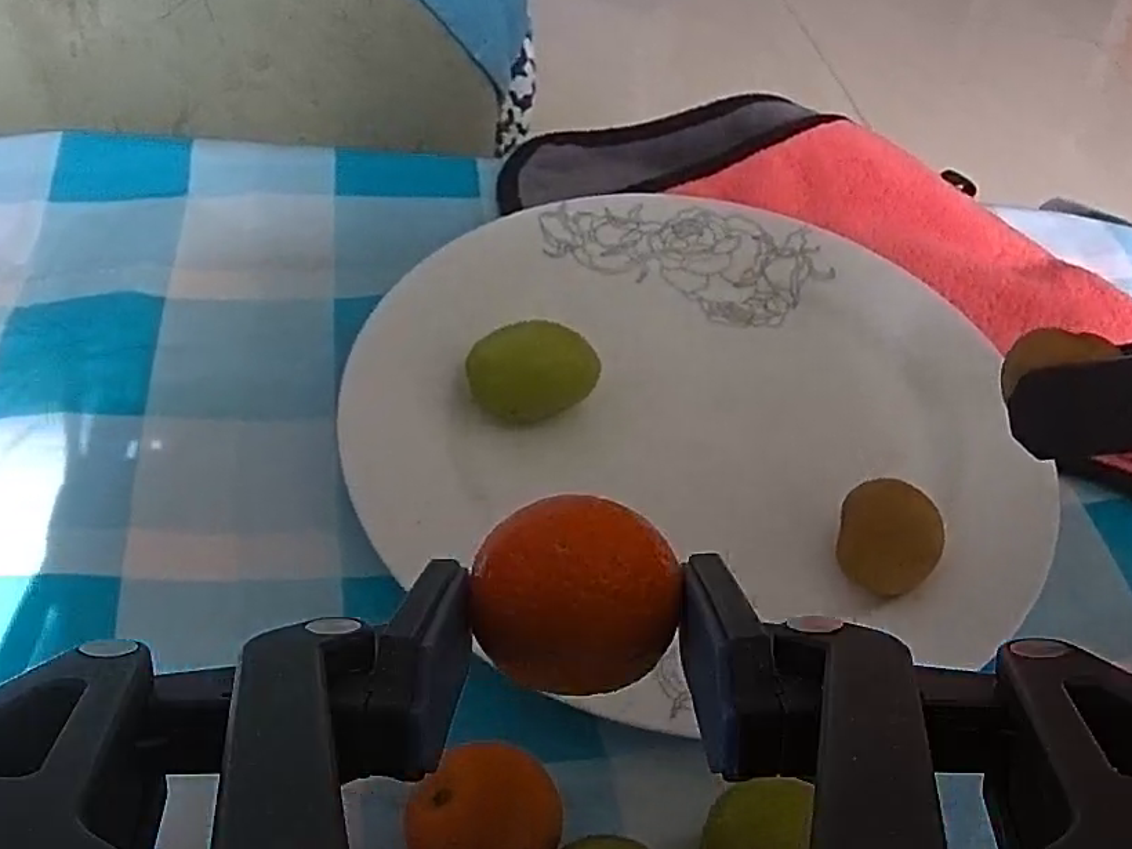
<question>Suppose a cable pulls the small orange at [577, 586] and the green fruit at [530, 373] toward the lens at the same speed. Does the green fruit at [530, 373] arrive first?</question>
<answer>no</answer>
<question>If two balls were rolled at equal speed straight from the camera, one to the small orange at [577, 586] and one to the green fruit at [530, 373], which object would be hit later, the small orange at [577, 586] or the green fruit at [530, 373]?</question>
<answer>the green fruit</answer>
